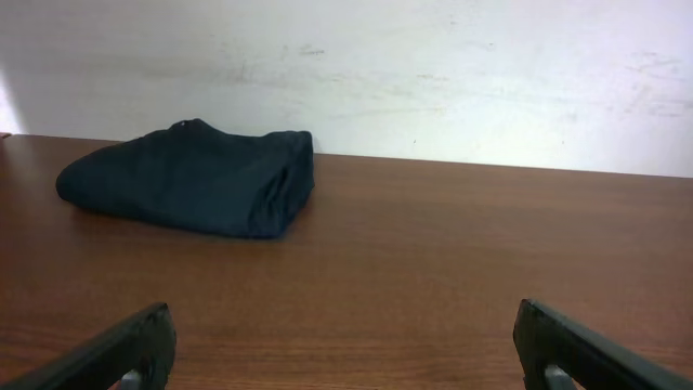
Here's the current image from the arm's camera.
<question>How far do I need to slide sideways to line up with the navy garment near (198, 179)? In m, please.</question>
<answer>For the navy garment near (198, 179): 0.179 metres left.</answer>
<question>Would the navy garment near (198, 179) remain out ahead of the end effector after it moves 0.5 metres forward? Yes or no?</question>
<answer>No</answer>
